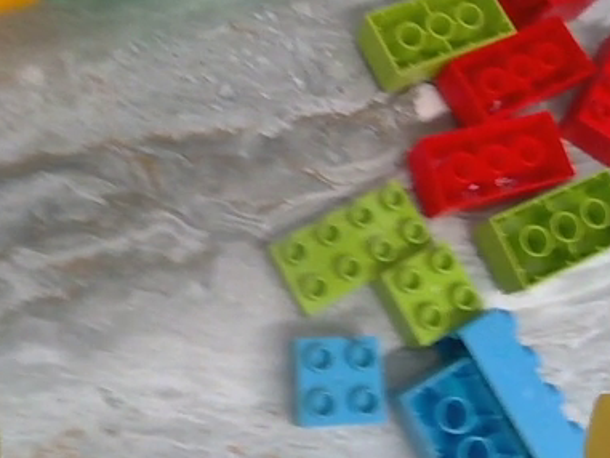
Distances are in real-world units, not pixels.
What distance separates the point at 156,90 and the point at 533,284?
177 mm

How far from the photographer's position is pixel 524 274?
26.5 cm

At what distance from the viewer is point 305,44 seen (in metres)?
0.288

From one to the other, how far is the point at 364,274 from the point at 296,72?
9.7cm

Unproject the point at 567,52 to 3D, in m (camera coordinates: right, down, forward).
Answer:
(0.122, -0.082, 0.290)

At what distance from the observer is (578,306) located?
0.283 meters

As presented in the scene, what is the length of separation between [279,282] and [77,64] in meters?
0.128

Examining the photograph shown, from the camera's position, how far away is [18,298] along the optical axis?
23.8cm

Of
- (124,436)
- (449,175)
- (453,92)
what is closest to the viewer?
(124,436)

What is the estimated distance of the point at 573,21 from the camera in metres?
0.321

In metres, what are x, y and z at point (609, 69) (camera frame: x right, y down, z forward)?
(0.142, -0.074, 0.293)

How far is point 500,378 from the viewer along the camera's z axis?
0.235 meters

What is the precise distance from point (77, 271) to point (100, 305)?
0.053ft

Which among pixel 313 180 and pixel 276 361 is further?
pixel 313 180

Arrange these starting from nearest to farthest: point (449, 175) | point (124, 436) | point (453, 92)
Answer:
1. point (124, 436)
2. point (449, 175)
3. point (453, 92)

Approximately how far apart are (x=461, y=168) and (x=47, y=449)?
19.4 cm

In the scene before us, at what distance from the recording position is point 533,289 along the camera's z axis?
0.281 metres

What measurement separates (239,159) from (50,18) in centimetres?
10.5

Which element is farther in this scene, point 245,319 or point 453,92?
point 453,92

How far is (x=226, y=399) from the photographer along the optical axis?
0.803 ft

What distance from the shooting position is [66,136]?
0.256 metres

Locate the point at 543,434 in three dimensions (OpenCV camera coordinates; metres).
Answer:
(0.086, 0.074, 0.233)

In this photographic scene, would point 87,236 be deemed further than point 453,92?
No
